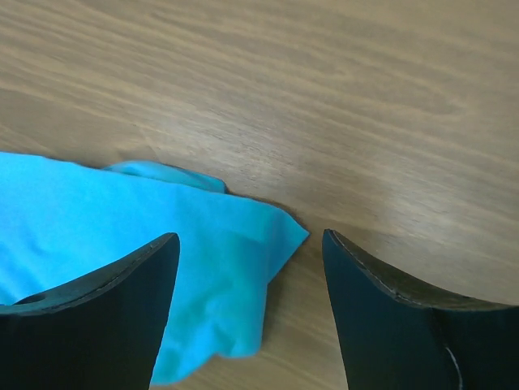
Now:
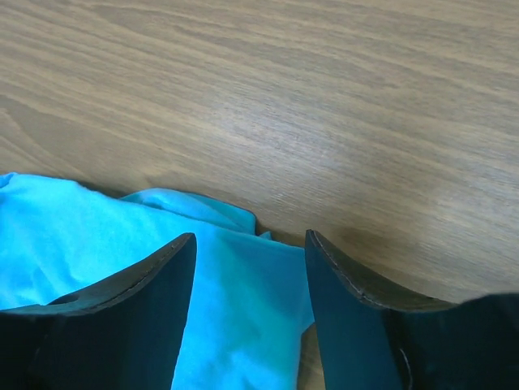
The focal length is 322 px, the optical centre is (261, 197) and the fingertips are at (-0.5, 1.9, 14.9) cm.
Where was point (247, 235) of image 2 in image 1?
[219, 195]
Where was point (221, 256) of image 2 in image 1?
[197, 214]
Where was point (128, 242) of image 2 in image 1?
[105, 207]
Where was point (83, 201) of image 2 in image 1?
[53, 172]
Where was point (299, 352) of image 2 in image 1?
[265, 298]
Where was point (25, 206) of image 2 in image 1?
out of view
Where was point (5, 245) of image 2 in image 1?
out of view
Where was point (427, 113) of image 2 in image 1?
[366, 95]
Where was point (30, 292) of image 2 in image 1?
out of view
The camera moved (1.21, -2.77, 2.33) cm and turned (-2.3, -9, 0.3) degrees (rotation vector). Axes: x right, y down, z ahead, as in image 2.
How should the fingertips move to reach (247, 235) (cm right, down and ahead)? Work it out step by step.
In image 1: (219, 195)
Lens distortion: small
Without the rotation = (219, 195) rotated by (2.3, 9, -0.3) degrees = (270, 182)
Parallax in y = 182 − 235 = -53 px
Pixels from centre = 182 − 197 = -15 px
Depth = (focal length × move down − pixels from centre × move ahead) ÷ parallax = (322 × (-2.77) − (-15) × 2.33) ÷ (-53) = (-891.94 − (-34.95)) ÷ (-53) = -856.99 ÷ (-53) = 16.2 cm
Right of the camera = (x − centre x) × depth ÷ focal length = (247 − 261) × 16.2 ÷ 322 = -0.7 cm
Down from the camera = (y − centre y) × depth ÷ focal length = (235 − 197) × 16.2 ÷ 322 = 1.9 cm
Offset = (right, down, depth) − fingertips = (-0.7, 1.9, 16.2) − (-0.5, 1.9, 14.9) = (-0.2, 0.0, 1.3) cm
If I closed now, would that point be between the fingertips? maybe
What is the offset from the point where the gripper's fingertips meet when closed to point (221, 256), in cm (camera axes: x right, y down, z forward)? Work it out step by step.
In image 1: (197, 214)
Lens distortion: small
Without the rotation = (197, 214) rotated by (2.3, 9, -0.3) degrees = (249, 201)
Parallax in y = 201 − 256 = -55 px
Pixels from centre = 201 − 197 = 4 px
Depth = (focal length × move down − pixels from centre × move ahead) ÷ parallax = (322 × (-2.77) − 4 × 2.33) ÷ (-55) = (-891.94 − 9.32) ÷ (-55) = -901.26 ÷ (-55) = 16.4 cm
Right of the camera = (x − centre x) × depth ÷ focal length = (221 − 261) × 16.4 ÷ 322 = -2.0 cm
Down from the camera = (y − centre y) × depth ÷ focal length = (256 − 197) × 16.4 ÷ 322 = 3.0 cm
Offset = (right, down, depth) − fingertips = (-2.0, 3.0, 16.4) − (-0.5, 1.9, 14.9) = (-1.5, 1.1, 1.5) cm
If I closed now, would that point be between the fingertips? no
